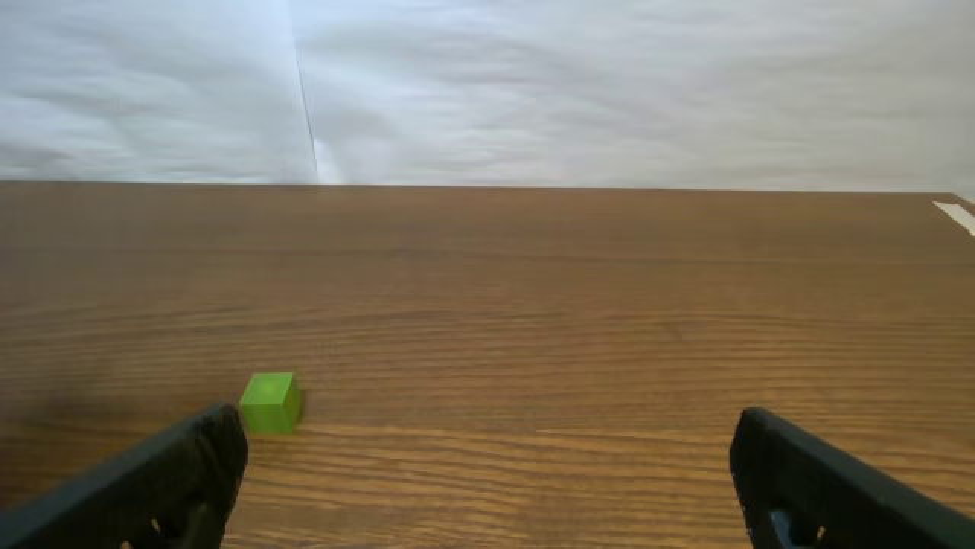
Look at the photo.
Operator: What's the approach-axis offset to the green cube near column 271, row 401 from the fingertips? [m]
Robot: Approximately 0.128 metres.
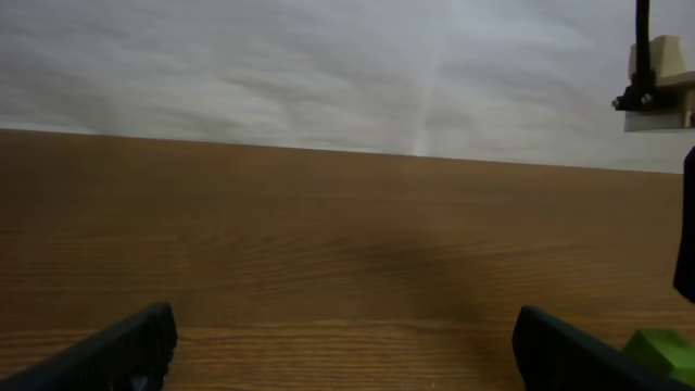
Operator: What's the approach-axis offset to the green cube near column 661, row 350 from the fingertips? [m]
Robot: Approximately 0.080 metres.
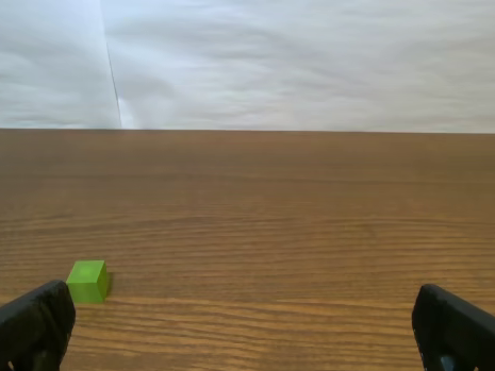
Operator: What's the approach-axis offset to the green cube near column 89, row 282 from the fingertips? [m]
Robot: Approximately 0.126 metres.
